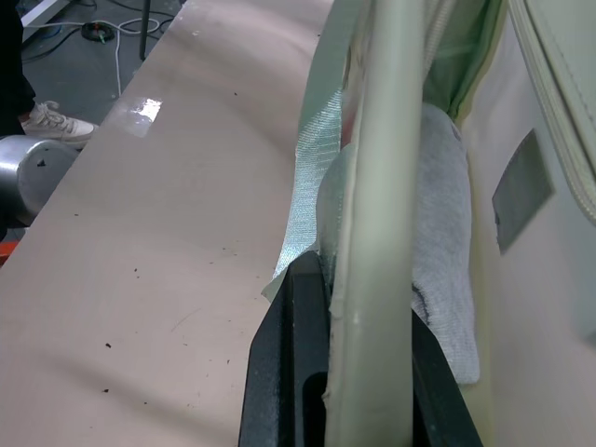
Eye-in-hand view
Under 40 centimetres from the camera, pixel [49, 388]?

yes

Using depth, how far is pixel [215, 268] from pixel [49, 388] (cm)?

around 9.4 centimetres

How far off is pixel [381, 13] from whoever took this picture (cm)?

around 6.9 centimetres

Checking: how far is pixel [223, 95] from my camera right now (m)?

around 0.289 metres

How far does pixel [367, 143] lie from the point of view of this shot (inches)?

around 2.5 inches

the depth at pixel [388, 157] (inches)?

around 2.4 inches

